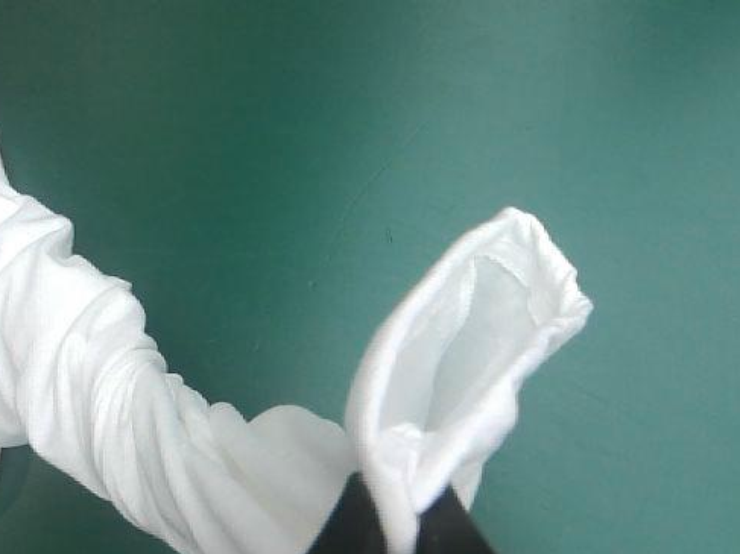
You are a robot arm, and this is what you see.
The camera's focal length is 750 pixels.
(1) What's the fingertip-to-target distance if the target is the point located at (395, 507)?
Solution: approximately 2.0 cm
